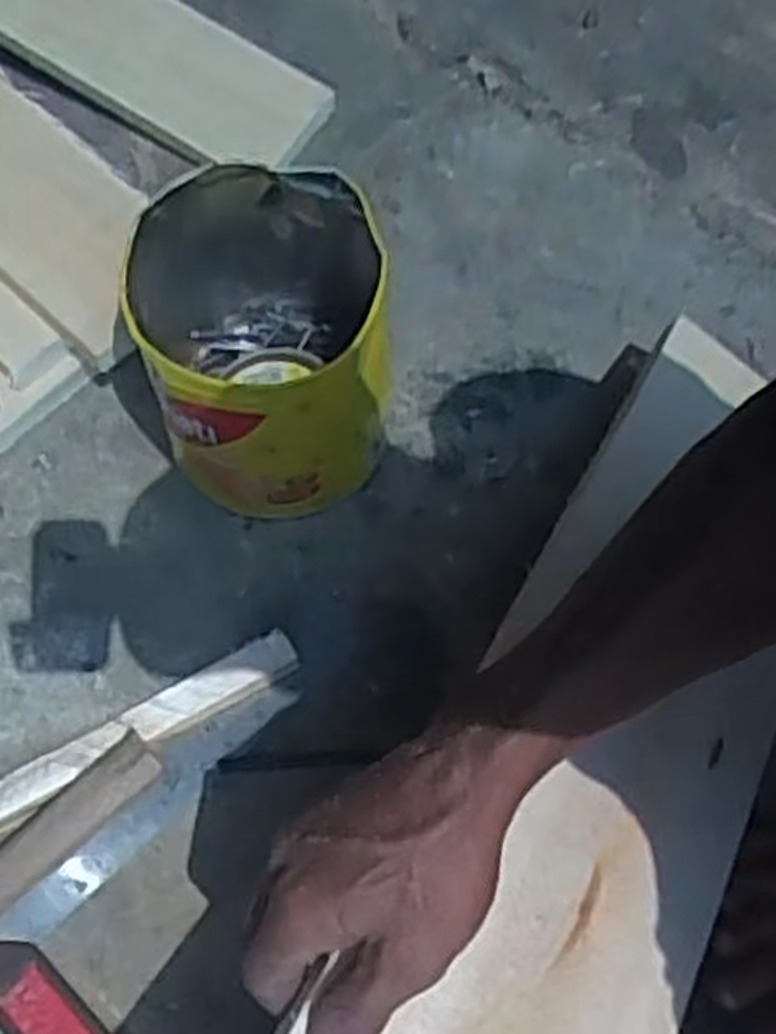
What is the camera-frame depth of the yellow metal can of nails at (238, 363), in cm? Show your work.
Edge pixels: (258, 164), (261, 521)
True span across the view: about 21.3 cm
Span in pixels = sqrt((261 - 258)^2 + (521 - 164)^2) = 357 px
Focal length: about 1130 px
Depth = focal length * true span / span in pixels = 1130 * 21.3 / 357 = 67.4 cm
